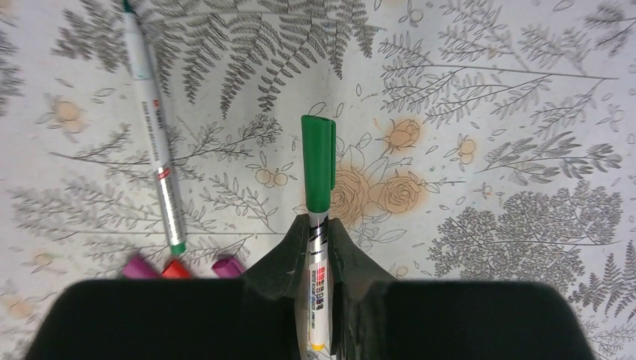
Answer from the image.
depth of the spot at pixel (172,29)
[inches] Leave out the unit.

6.2

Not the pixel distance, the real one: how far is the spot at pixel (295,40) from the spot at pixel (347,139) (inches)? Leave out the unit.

2.4

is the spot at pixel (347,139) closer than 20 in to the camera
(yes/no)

yes

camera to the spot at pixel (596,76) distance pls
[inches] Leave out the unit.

7.9

